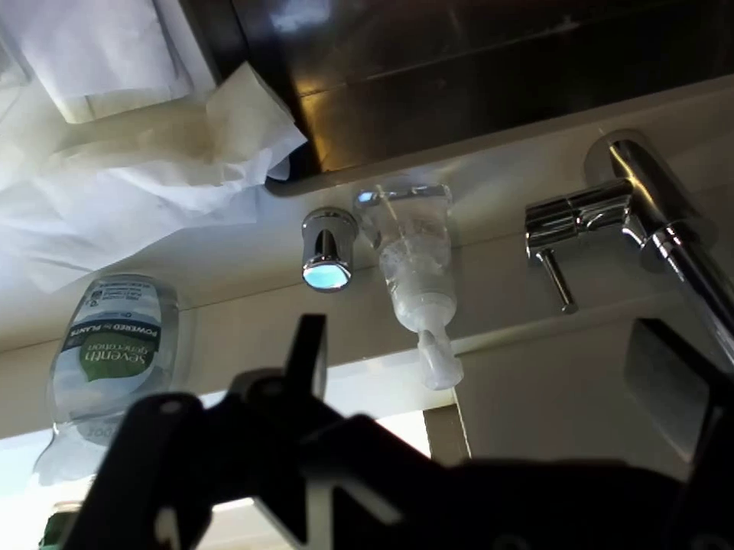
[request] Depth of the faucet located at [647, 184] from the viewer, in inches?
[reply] 15.9
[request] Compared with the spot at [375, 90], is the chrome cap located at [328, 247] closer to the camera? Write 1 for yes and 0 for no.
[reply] 1
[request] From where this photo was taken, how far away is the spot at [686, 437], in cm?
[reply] 13.2
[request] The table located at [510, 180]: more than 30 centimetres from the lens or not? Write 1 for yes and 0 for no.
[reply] 1
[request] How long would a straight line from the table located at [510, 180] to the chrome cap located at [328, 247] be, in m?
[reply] 0.162
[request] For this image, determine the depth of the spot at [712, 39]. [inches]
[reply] 19.8
